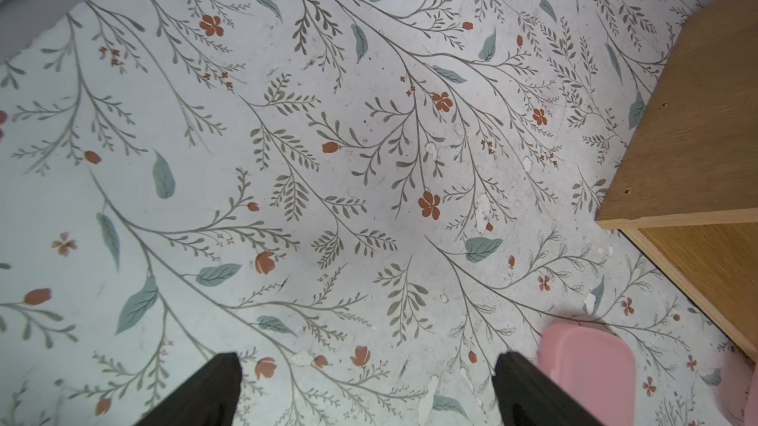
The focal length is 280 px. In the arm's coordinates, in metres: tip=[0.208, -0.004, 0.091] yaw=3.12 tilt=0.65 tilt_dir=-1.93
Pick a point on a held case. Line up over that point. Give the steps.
Held case: at (590, 377)
Where the gripper would land: (342, 312)
Gap right in the image ~ 0.186 m
Gap up in the image ~ -0.053 m
Image right, in the arm's axes = (cos(yaw), sin(yaw)) = (cos(3.12), sin(3.12)) = (-1.000, 0.022)
Image up, in the arm's axes = (-sin(yaw), cos(yaw)) = (-0.022, -1.000)
Move = gap right * image right + gap up * image up = 0.186 * (-1.000, 0.022) + (-0.053) * (-0.022, -1.000) = (-0.185, 0.057) m
Goal = tip + move = (0.208, -0.004) + (-0.185, 0.057) = (0.023, 0.053) m
Distance to move = sqrt((-0.185)**2 + 0.057**2) = 0.194 m
Lined up before the move (within 0.02 m)? 0.194 >= 0.02, so no
